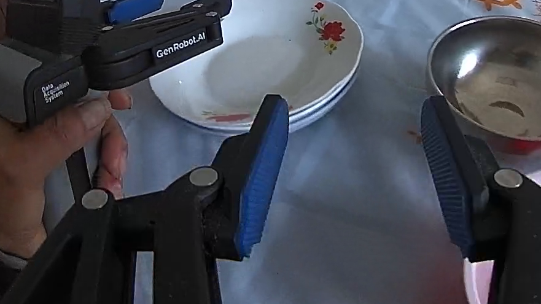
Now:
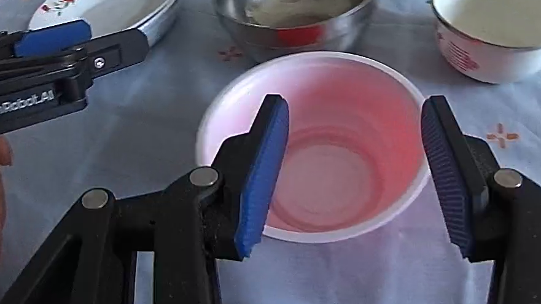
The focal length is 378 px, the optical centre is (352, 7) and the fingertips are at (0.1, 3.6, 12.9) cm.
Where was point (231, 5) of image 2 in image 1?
[437, 82]
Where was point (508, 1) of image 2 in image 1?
out of view
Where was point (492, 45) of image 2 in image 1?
out of view
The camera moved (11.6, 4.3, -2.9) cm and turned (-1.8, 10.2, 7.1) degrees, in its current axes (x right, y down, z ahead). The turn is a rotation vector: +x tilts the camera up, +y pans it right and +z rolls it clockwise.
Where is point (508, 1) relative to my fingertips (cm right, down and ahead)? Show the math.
In image 1: out of view, so can't triangulate
Depth by eye ≈ 29.7 cm
Right of the camera ≈ 13.0 cm
Down from the camera ≈ -0.5 cm
Offset = (right, down, depth) - fingertips = (13.0, -0.5, 29.7) - (0.1, 3.6, 12.9) = (12.9, -4.1, 16.8) cm
Between the fingers? no
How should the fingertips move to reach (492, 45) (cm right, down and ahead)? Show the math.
In image 1: out of view, so can't triangulate
Depth by eye ≈ 22.4 cm
Right of the camera ≈ 8.8 cm
Down from the camera ≈ 2.4 cm
Offset = (right, down, depth) - fingertips = (8.8, 2.4, 22.4) - (0.1, 3.6, 12.9) = (8.7, -1.2, 9.5) cm
Between the fingers? no
